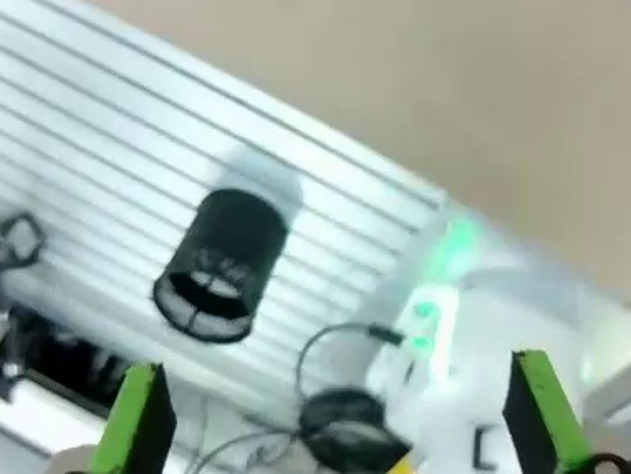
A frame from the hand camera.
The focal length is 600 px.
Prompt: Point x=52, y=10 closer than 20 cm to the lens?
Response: no

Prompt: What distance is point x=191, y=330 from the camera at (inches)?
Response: It's roughly 18.5 in from the lens.

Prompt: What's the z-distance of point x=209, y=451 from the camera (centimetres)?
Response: Its depth is about 67.5 cm.

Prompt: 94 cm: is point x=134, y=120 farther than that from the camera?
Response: no

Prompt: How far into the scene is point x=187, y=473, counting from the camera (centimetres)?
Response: It's 64.7 cm away.

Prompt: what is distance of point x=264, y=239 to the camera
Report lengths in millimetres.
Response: It's 478 mm away.

